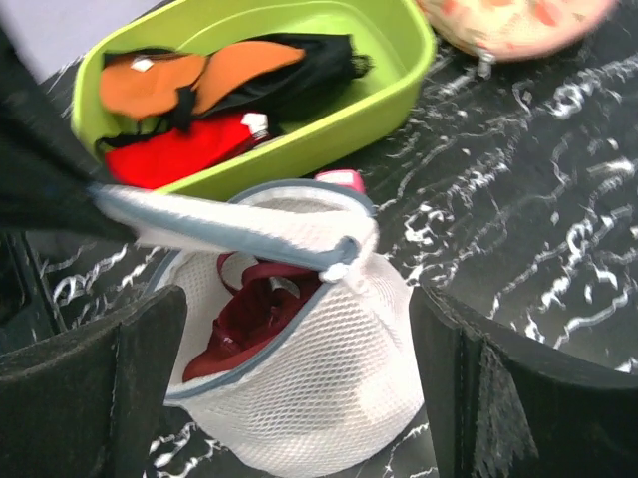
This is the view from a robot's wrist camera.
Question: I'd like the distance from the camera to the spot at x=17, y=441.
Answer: ~0.065 m

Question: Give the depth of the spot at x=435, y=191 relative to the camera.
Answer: ~0.400 m

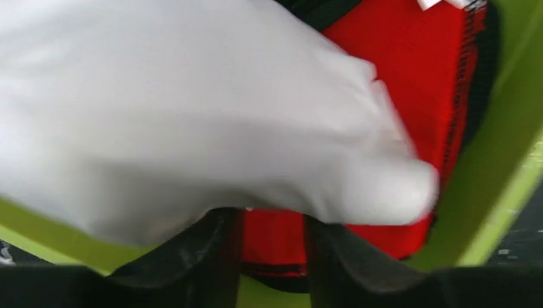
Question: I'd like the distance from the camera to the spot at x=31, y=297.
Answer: ~0.032 m

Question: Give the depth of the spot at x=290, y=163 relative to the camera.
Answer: ~0.122 m

